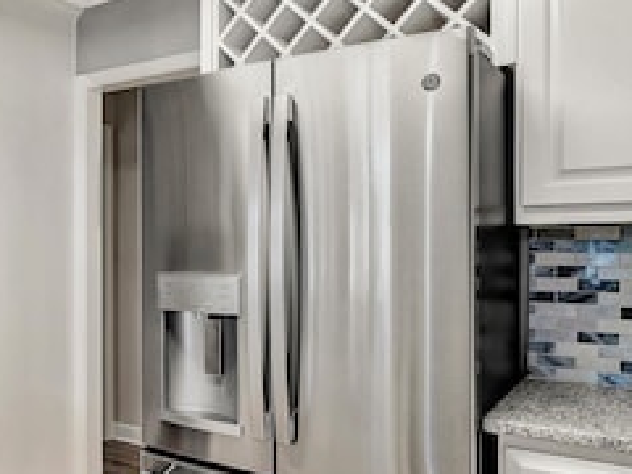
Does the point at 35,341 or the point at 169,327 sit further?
the point at 35,341

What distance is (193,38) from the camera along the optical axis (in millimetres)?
2867

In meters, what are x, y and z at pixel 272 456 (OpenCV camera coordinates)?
(-0.12, 0.55, 1.84)

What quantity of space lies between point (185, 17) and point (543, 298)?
1.63 meters

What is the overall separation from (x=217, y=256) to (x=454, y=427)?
2.22 feet

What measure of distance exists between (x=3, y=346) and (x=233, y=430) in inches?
53.6

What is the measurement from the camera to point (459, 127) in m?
1.71

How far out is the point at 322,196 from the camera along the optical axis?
1810mm

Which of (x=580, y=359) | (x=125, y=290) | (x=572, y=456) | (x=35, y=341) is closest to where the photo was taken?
(x=572, y=456)

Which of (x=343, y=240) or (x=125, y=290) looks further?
(x=125, y=290)

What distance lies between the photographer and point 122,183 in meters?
4.66

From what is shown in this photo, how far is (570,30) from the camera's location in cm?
198

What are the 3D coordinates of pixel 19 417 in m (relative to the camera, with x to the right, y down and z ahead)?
(-1.22, 0.75, 2.82)

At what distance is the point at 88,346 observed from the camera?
311 centimetres

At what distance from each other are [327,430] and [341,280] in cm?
36

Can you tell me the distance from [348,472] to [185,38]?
183 centimetres

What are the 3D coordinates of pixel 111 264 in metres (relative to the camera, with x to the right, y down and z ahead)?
(-1.33, 0.18, 4.59)

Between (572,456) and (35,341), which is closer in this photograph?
(572,456)

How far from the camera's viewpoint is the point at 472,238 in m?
1.70

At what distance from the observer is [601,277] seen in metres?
2.25

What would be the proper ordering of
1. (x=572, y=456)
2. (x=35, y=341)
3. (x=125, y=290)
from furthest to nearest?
(x=125, y=290) > (x=35, y=341) > (x=572, y=456)

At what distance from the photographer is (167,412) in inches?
77.6

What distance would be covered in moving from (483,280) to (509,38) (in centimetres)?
64
